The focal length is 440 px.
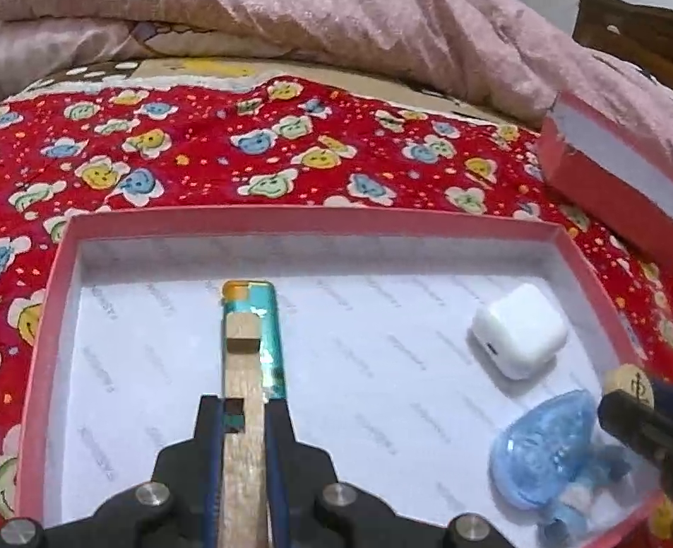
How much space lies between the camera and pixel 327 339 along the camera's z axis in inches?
7.47

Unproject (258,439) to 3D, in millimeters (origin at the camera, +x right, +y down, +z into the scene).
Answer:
(-21, 47, 116)

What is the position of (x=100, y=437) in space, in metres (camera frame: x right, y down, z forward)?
(-0.083, 0.060, 0.131)

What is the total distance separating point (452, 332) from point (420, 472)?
0.076 m

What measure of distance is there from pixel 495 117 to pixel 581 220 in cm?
31.2

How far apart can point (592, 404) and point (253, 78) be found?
16.59 inches

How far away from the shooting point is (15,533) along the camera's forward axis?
0.047 metres

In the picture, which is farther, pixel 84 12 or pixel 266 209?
pixel 84 12

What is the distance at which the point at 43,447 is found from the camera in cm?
10.7

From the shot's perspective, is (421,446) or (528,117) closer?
(421,446)

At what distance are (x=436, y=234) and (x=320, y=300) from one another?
0.075 m

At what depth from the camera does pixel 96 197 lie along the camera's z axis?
9.13 inches

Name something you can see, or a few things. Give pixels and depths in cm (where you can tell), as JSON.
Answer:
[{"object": "green lighter", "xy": [258, 305]}, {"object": "notched wooden stick", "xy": [241, 452], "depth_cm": 11.3}, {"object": "shallow red box", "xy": [44, 353], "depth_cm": 12.1}, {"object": "white earbud case", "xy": [518, 330], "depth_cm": 19.7}, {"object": "pink quilt", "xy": [291, 7], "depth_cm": 53.4}]

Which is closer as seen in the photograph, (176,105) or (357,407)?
(357,407)

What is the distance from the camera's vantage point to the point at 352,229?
212 mm

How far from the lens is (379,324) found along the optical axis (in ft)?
0.665

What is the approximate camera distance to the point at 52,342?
13.0 cm

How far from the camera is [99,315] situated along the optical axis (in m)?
0.165
